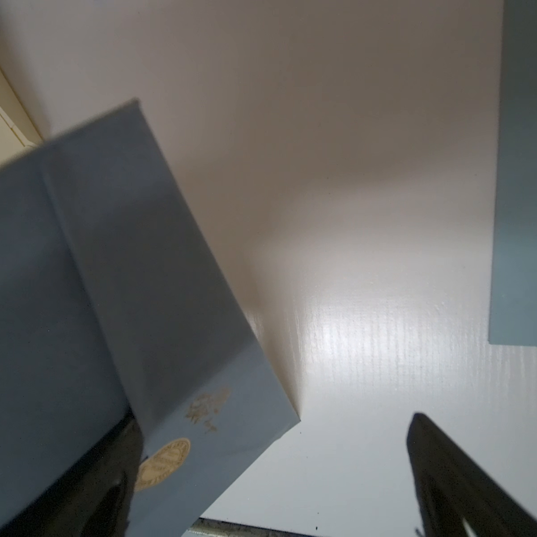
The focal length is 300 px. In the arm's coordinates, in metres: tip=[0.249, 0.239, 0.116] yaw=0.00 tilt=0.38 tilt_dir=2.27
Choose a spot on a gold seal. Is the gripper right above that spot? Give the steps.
Gold seal: pixel (158, 466)
Going straight down, the gripper lands at: (314, 313)
Offset right in the picture ≈ -0.052 m
Offset up in the picture ≈ -0.033 m
Picture right, in the arm's axes = (cos(yaw), sin(yaw)) = (cos(0.00), sin(0.00)) = (1.000, 0.000)
Picture up, in the arm's axes = (-sin(yaw), cos(yaw)) = (0.000, 1.000)
Move = offset right × picture right + offset up × picture up = -0.052 × (1.000, 0.000) + (-0.033) × (0.000, 1.000) = (-0.052, -0.033) m
Target = tip + move = (0.249, 0.239) + (-0.052, -0.033) = (0.197, 0.206) m
Length of the move = √((-0.052)² + (-0.033)²) = 0.062 m
Lined up (within 0.02 m)? 0.062 ≥ 0.02, so no
